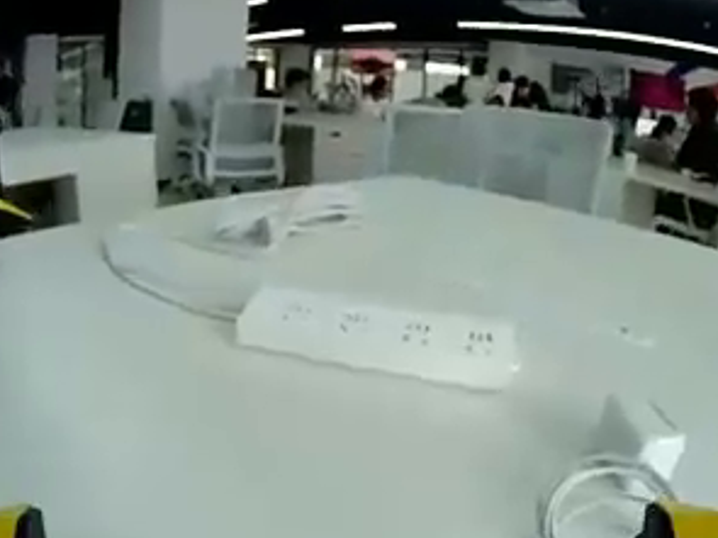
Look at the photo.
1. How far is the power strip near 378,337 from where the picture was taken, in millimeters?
approximately 351mm
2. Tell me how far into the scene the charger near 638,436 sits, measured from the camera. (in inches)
approximately 9.2in
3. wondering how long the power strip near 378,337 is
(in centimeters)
approximately 20.5cm
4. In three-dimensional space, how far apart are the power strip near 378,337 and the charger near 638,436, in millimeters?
approximately 183mm
